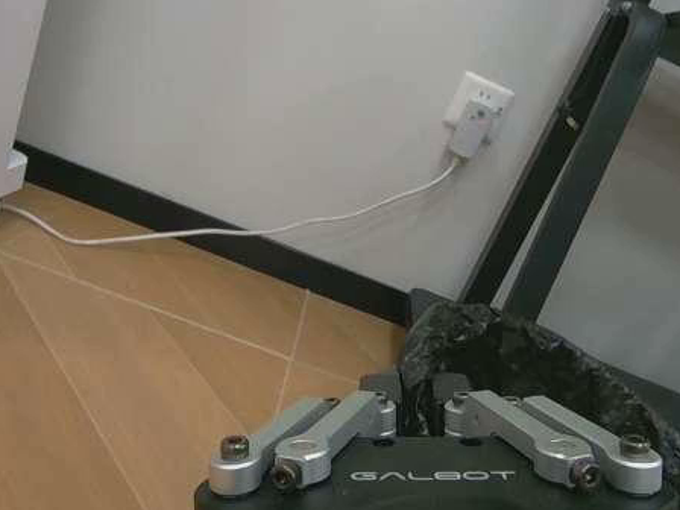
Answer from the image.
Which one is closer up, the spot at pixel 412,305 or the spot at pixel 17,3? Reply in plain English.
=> The spot at pixel 17,3 is closest.
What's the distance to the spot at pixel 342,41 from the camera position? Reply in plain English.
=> The depth is 90.2 cm.
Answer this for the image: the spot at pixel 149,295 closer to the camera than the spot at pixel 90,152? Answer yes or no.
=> Yes
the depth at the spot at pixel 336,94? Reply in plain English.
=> Roughly 92.9 cm from the viewpoint.
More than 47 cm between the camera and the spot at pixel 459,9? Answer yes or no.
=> Yes
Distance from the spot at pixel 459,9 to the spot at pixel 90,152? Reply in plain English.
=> They're about 62.1 cm apart.
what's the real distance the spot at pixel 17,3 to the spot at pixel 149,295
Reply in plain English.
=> Looks like 37.7 cm.
